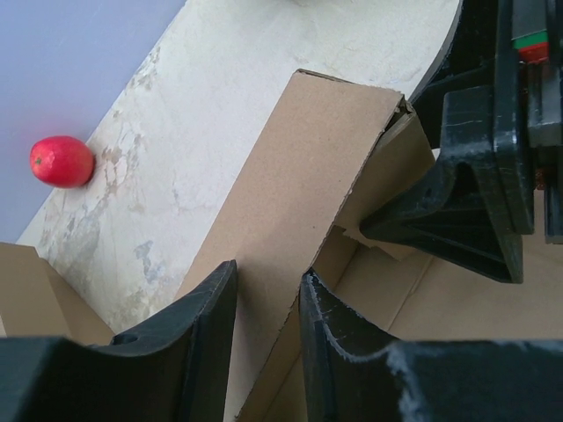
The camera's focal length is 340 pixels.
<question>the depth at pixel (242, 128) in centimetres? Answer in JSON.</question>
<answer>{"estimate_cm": 40.9}</answer>
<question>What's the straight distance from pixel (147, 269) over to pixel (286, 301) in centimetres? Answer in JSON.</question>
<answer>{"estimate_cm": 33.8}</answer>
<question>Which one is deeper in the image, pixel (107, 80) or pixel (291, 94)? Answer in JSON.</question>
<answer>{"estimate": "pixel (107, 80)"}</answer>
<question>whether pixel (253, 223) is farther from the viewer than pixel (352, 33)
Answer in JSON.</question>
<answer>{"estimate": false}</answer>
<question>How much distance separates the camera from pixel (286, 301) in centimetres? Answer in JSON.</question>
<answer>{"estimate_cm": 13.5}</answer>
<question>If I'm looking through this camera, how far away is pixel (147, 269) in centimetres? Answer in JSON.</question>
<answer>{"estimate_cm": 42.3}</answer>
